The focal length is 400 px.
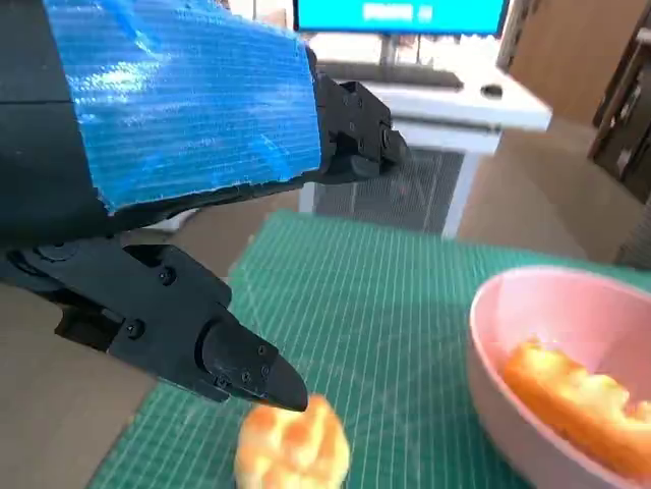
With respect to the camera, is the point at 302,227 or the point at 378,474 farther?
the point at 302,227

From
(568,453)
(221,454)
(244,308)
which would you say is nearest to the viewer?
(568,453)

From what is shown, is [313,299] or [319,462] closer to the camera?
[319,462]

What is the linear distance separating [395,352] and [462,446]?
9.8cm

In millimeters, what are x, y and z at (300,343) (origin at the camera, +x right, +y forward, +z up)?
(-22, 372, -90)

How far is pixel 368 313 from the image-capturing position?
0.415 meters

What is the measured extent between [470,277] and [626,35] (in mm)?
3488

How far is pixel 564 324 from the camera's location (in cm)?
34.4

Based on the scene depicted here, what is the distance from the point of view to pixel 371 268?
0.480m

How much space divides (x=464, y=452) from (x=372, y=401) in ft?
0.253

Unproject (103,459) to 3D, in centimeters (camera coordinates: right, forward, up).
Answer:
(-15.0, 26.8, -14.5)

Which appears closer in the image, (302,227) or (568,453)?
(568,453)

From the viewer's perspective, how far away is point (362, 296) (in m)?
0.436

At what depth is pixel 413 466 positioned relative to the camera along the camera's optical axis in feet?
0.938

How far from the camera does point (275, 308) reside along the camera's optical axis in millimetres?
408

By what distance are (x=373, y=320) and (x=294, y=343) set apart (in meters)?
0.087

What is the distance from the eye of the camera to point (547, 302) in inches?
13.36

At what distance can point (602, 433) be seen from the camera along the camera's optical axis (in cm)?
22.0

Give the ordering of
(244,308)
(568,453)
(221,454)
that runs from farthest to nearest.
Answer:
(244,308) → (221,454) → (568,453)

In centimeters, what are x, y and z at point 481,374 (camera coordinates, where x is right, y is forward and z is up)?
(9.8, 24.6, -7.9)

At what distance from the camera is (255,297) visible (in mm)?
417

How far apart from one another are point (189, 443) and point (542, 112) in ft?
3.548

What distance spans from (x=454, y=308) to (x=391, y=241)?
0.440ft
